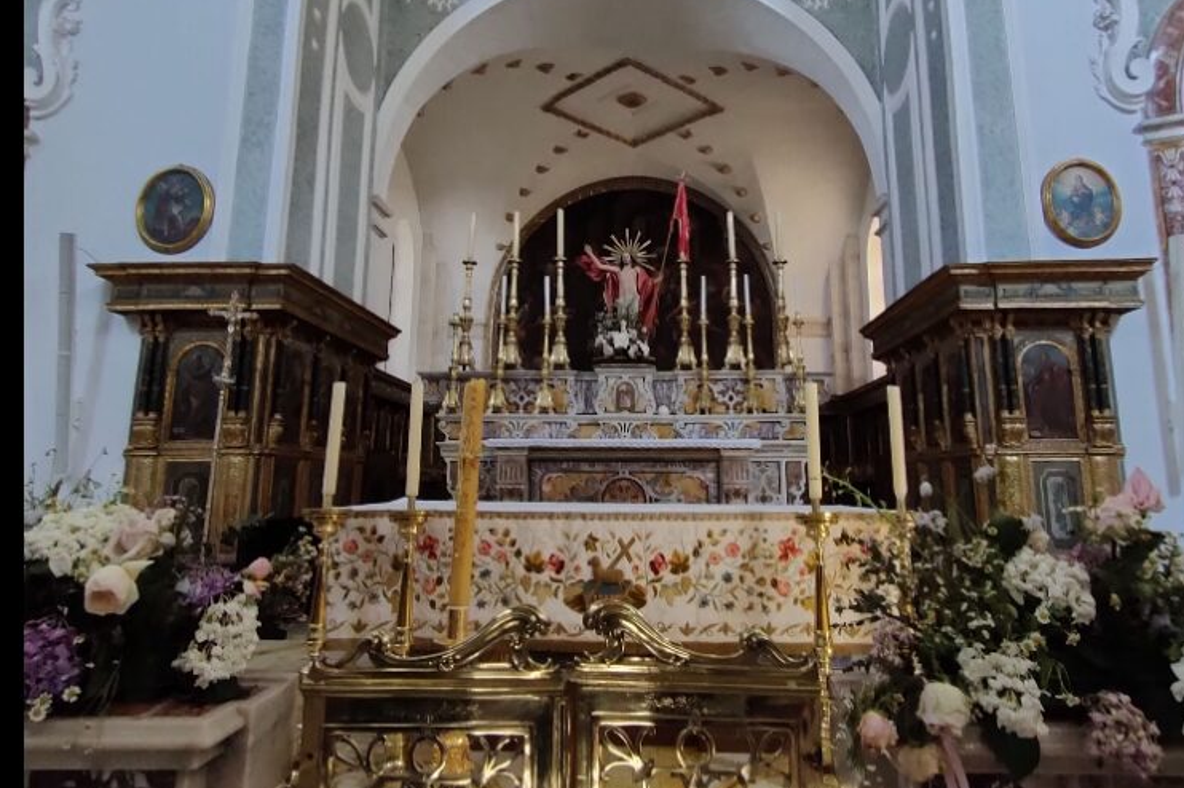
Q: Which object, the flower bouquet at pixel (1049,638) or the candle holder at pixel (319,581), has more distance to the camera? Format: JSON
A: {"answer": "candle holder"}
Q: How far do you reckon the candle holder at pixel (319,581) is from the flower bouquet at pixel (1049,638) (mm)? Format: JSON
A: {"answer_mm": 2192}
